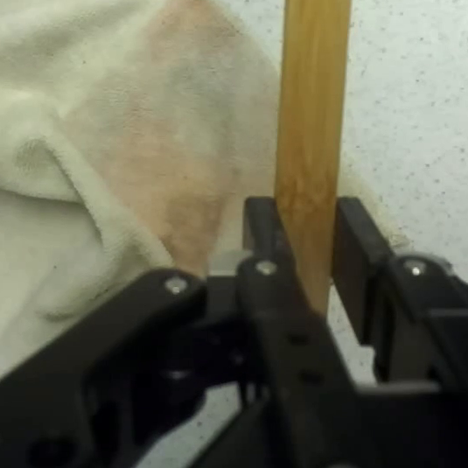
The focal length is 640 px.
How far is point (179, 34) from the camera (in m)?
0.322
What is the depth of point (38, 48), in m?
0.331
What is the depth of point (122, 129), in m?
0.328
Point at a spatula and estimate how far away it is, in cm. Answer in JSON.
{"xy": [319, 16], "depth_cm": 15.4}
